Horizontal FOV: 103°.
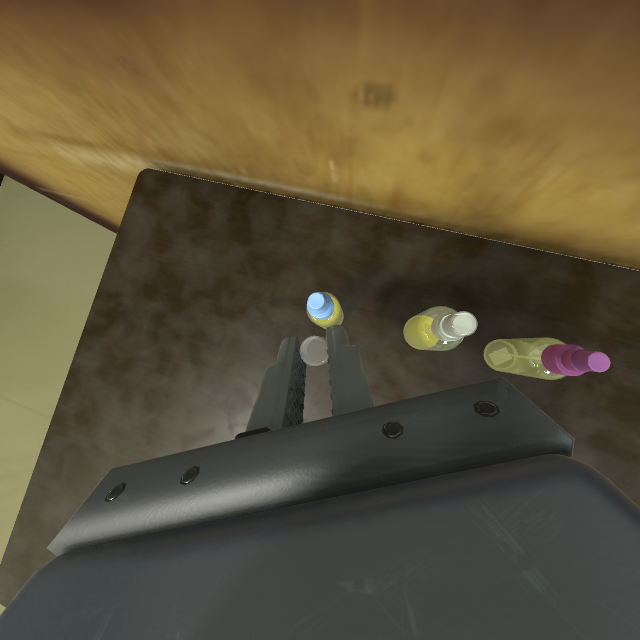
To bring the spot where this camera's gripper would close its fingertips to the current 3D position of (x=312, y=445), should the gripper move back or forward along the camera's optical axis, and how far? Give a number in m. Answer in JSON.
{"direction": "back", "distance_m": 0.096}

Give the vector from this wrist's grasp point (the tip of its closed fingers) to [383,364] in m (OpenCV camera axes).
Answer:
(0.074, 0.035, 0.128)

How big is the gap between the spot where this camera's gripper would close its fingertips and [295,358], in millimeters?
26

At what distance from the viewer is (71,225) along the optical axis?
1291 millimetres

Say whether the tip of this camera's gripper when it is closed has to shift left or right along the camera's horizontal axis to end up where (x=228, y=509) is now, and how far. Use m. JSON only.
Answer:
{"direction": "left", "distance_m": 0.016}

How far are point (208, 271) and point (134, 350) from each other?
14.2cm

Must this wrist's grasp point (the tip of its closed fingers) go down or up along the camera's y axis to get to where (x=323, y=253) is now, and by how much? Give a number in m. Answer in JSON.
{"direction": "up", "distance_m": 0.096}

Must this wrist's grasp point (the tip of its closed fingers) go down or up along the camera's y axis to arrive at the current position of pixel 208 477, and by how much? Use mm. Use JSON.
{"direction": "down", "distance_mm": 22}

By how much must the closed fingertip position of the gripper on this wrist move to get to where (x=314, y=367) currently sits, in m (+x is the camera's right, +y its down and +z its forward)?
(-0.004, 0.040, 0.139)

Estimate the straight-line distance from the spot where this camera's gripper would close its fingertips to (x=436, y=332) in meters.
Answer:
0.102

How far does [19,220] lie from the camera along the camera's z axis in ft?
4.405

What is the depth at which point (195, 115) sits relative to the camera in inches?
9.86

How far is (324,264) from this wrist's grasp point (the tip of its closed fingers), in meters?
0.171

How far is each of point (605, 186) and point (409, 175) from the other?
0.484 ft

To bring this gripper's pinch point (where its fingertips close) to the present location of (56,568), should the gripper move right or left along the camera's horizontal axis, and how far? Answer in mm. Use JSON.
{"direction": "left", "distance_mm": 50}

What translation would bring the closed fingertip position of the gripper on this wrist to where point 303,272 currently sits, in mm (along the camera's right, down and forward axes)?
(-18, -73, 152)

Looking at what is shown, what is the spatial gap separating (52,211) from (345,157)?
1830mm

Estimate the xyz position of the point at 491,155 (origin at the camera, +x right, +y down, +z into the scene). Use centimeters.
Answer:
(13.5, -13.0, 19.8)

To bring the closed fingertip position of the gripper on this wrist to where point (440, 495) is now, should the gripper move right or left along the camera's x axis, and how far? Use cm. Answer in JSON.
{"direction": "right", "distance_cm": 2.3}

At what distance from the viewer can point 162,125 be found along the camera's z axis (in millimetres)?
279
